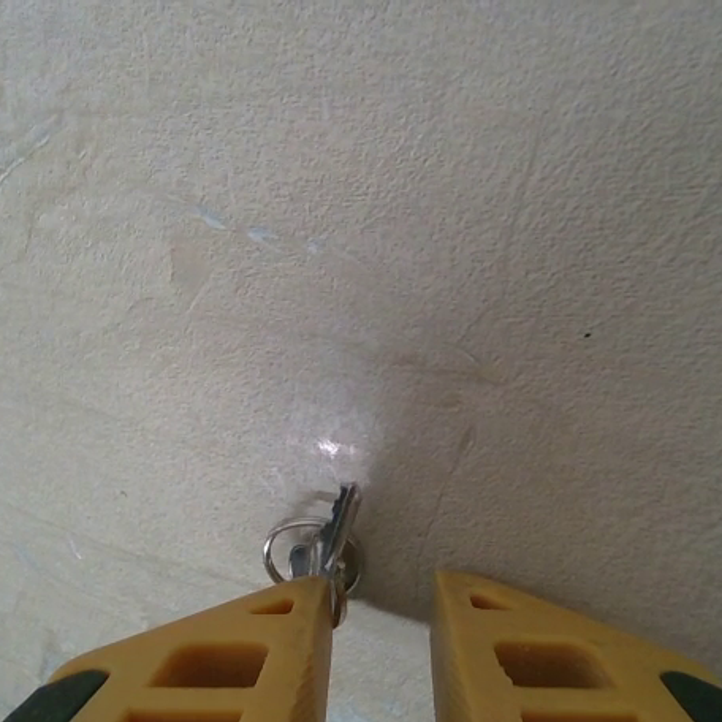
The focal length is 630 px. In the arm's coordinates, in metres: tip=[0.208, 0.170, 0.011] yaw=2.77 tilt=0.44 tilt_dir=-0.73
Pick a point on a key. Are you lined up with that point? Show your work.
Key: pixel (328, 539)
Spot straight below the gripper: (391, 590)
Gap right in the picture ≈ -0.010 m
Gap up in the picture ≈ 0.008 m
Picture right, in the arm's axes = (cos(yaw), sin(yaw)) = (cos(2.77), sin(2.77)) = (-0.932, 0.363)
Picture up, in the arm's axes = (-sin(yaw), cos(yaw)) = (-0.363, -0.932)
Move = gap right * picture right + gap up * picture up = -0.010 * (-0.932, 0.363) + 0.008 * (-0.363, -0.932) = (0.006, -0.011) m
Target = tip + move = (0.208, 0.170) + (0.006, -0.011) = (0.214, 0.159) m
Length of the move = sqrt(0.006^2 + (-0.011)^2) = 0.013 m
Lined up (within 0.02 m)? 0.013 < 0.02, so yes
